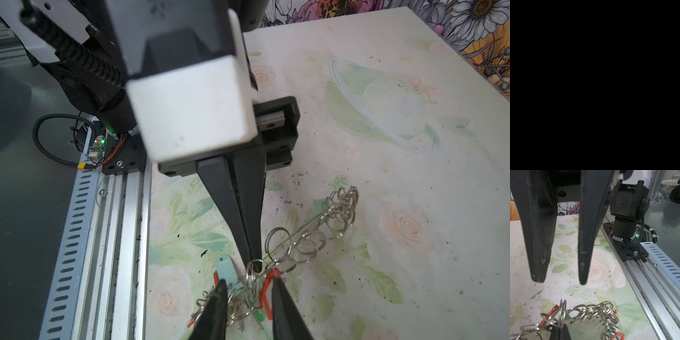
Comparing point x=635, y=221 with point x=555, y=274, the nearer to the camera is point x=555, y=274.
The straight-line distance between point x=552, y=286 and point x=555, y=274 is 3.8 centimetres.
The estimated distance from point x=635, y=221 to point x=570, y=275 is 22.9 centimetres.
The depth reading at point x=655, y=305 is 28.4 centimetres.
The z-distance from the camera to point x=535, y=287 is 27.3 centimetres.
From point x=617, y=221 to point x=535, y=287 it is 28.2 centimetres.
